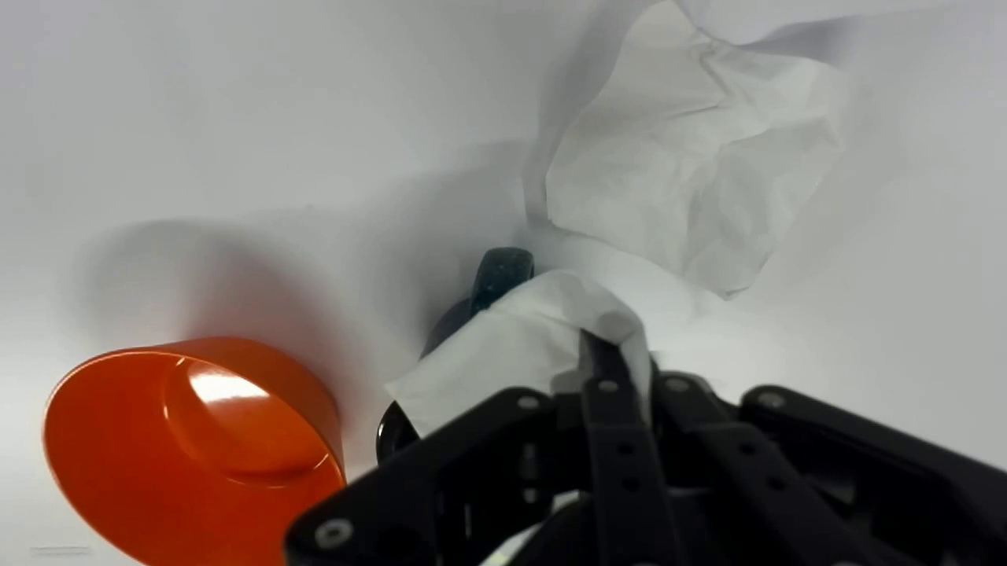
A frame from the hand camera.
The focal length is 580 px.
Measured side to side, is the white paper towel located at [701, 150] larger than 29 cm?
no
